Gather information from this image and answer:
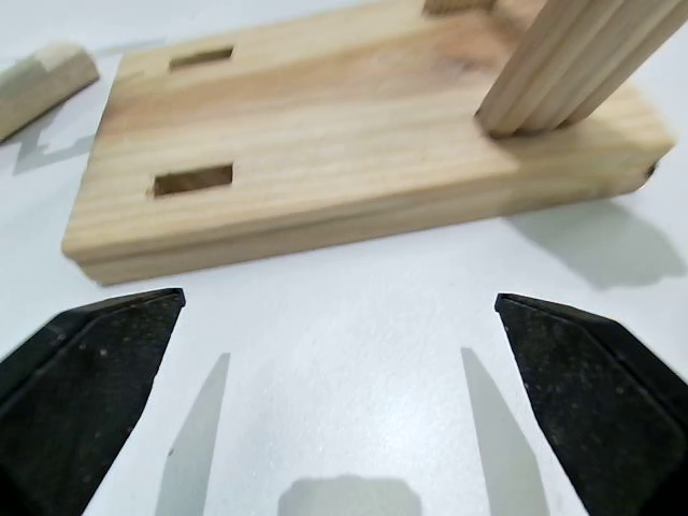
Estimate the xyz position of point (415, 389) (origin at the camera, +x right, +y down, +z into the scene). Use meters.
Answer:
(0.026, 0.040, 0.116)

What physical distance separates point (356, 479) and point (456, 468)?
0.104 ft

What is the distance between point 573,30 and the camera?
97mm

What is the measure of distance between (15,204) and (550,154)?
26.9 cm

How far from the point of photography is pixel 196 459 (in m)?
0.11

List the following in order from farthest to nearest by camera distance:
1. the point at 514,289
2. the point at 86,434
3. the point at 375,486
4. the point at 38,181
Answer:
the point at 38,181, the point at 514,289, the point at 375,486, the point at 86,434

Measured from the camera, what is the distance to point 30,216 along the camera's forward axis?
0.17m

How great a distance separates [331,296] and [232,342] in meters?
0.04

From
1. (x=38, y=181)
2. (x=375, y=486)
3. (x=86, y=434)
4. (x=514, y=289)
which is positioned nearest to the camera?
(x=86, y=434)

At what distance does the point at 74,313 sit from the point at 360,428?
0.09 metres

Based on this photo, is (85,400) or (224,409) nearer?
(85,400)

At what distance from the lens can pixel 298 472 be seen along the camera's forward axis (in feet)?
0.35

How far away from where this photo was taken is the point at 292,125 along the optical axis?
14.9 centimetres

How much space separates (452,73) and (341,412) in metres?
0.16

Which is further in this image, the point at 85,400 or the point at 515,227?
the point at 515,227

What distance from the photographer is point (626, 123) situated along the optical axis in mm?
136

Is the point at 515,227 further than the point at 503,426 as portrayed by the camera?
Yes

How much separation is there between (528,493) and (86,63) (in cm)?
33.3

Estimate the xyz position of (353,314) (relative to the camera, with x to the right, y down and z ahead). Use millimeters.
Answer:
(4, 15, 131)

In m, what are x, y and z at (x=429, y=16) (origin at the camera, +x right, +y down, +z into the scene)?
(0.048, -0.144, 0.180)

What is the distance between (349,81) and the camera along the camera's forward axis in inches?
6.30

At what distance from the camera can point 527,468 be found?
3.91 inches

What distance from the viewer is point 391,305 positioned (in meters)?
0.13
